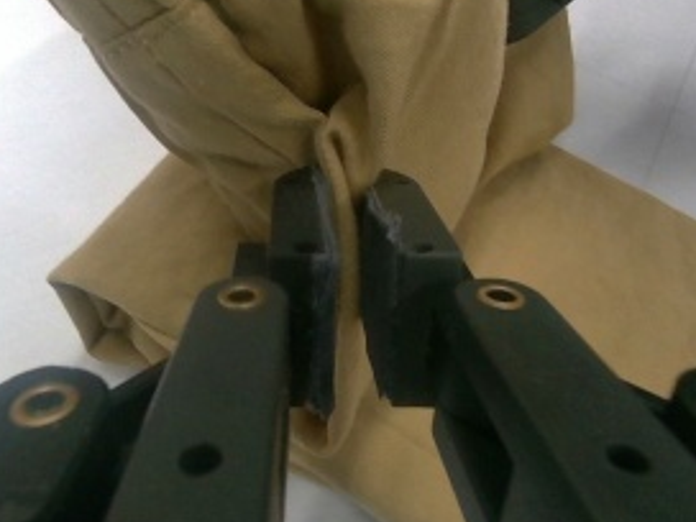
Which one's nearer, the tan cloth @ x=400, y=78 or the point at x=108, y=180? the tan cloth @ x=400, y=78
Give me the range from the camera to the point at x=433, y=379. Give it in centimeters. around 8.3cm
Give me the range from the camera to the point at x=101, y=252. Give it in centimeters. around 13.1cm
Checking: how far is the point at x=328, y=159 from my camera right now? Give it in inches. around 3.8in
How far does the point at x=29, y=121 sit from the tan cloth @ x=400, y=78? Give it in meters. around 0.159m
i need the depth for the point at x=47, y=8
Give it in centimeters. around 22.7cm
